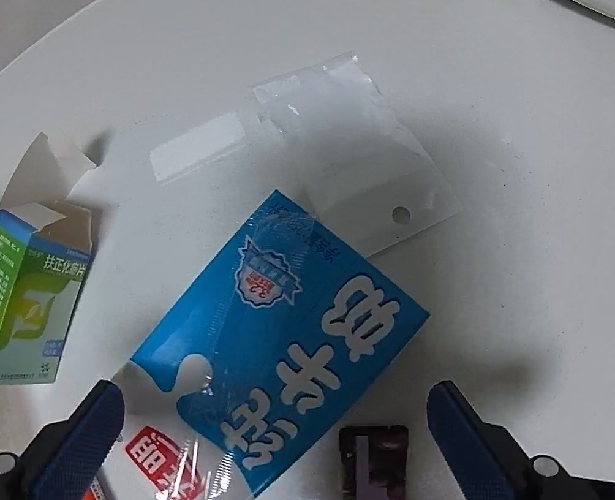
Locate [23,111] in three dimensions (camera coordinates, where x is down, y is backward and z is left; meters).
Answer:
(-0.122, -0.231, 0.229)

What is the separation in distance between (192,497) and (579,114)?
0.255 meters

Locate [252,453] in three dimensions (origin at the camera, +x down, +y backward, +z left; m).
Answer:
(0.060, -0.099, 0.016)

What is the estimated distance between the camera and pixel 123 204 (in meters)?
0.181

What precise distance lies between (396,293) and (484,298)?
0.191 ft

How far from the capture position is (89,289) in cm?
16.9

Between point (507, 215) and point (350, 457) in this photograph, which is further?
point (507, 215)

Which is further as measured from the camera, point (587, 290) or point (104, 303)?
point (104, 303)

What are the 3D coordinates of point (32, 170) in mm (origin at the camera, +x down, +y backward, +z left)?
(-45, -155, 141)

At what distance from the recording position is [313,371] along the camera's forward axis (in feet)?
0.340

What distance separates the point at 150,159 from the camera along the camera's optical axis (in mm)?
187

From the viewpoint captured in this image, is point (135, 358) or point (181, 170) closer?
point (135, 358)

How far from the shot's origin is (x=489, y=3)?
195mm

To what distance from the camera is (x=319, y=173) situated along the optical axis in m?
0.169

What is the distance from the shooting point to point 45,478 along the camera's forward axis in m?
0.053

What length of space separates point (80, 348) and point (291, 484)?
121 millimetres

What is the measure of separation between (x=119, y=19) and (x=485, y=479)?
360mm

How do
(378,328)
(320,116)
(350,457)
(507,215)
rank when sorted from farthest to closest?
1. (320,116)
2. (507,215)
3. (350,457)
4. (378,328)

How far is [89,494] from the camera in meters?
0.124

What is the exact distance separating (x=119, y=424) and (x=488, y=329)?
0.139 metres

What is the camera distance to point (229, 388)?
0.346ft

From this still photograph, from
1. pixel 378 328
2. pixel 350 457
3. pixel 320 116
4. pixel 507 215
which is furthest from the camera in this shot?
pixel 320 116

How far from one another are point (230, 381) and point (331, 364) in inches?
1.20
